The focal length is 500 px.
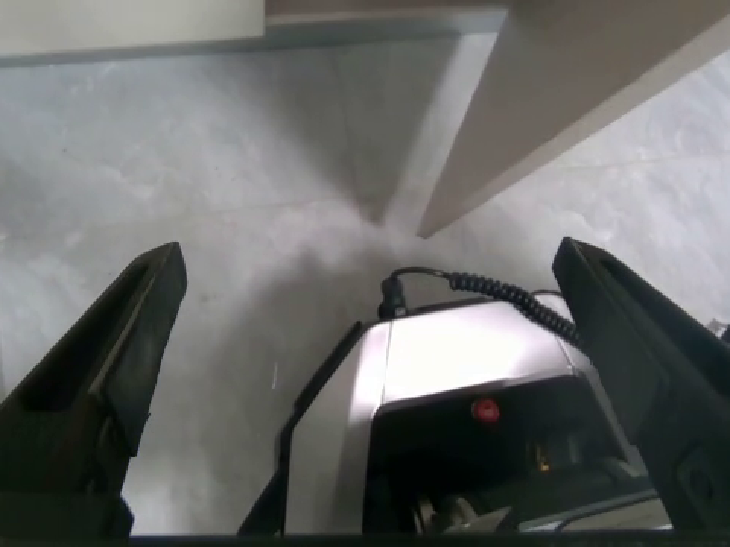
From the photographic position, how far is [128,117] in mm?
774

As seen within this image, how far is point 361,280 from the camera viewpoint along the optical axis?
825 millimetres

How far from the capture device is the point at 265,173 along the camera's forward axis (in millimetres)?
812

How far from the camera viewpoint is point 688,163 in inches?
39.20

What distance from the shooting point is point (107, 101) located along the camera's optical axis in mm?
769

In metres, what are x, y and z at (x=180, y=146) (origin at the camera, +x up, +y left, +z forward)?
(0.206, 0.300, 0.787)

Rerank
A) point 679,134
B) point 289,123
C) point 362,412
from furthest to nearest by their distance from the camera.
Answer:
point 679,134 > point 289,123 > point 362,412

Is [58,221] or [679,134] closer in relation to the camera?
[58,221]

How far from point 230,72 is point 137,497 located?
2.271 feet

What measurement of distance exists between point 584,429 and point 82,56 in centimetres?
88.3

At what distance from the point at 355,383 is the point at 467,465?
0.15 meters

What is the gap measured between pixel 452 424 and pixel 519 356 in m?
0.11

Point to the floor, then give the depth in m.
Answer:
(231, 183), 0.798 m

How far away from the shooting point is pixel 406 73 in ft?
2.91

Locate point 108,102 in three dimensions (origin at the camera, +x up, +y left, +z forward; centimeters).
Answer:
(27.4, 41.1, 76.9)

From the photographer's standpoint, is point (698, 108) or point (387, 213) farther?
point (698, 108)

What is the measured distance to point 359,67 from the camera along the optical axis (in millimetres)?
870

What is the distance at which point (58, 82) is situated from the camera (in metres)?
0.76
